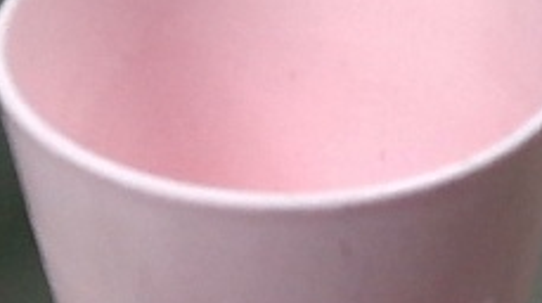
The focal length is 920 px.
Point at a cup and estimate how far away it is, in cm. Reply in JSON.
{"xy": [289, 112], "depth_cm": 15.5}
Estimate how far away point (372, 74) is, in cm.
15.0
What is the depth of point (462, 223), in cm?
9.0
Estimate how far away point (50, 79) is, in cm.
12.0
